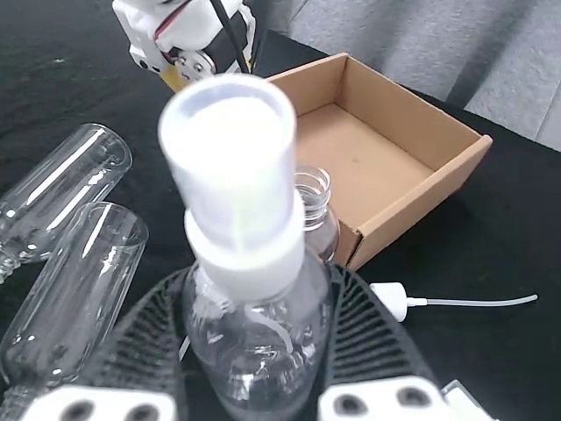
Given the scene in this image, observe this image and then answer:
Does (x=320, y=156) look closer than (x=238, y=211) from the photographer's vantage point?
No

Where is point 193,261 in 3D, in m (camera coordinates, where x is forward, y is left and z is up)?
(0.247, 0.051, -0.035)

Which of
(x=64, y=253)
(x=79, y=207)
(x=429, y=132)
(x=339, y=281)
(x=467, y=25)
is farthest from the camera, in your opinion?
(x=467, y=25)

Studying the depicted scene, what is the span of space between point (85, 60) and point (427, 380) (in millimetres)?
393

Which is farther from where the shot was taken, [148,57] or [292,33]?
[292,33]

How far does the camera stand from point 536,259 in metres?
0.29

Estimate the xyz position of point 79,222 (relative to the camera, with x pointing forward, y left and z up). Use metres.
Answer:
(0.217, 0.107, -0.009)

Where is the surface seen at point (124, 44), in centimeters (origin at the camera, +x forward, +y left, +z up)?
(39.6, 14.9, 15.9)

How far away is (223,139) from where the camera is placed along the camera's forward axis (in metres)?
0.06

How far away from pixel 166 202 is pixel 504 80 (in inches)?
13.75

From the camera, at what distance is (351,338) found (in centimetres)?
9.6

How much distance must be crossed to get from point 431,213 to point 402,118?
3.14 inches

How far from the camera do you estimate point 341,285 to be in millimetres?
114

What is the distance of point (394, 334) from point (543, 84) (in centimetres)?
38.9

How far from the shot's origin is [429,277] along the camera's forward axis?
0.864ft

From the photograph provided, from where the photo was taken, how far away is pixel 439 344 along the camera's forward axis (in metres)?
0.23

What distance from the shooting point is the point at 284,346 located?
0.347 feet

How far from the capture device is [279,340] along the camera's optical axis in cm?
10.5

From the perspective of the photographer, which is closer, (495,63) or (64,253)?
(64,253)

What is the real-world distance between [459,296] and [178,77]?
0.719ft

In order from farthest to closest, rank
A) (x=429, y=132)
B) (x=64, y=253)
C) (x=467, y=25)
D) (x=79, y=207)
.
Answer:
(x=467, y=25) > (x=429, y=132) > (x=79, y=207) > (x=64, y=253)

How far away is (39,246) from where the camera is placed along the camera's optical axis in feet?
0.73

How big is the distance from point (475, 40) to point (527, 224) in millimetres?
201
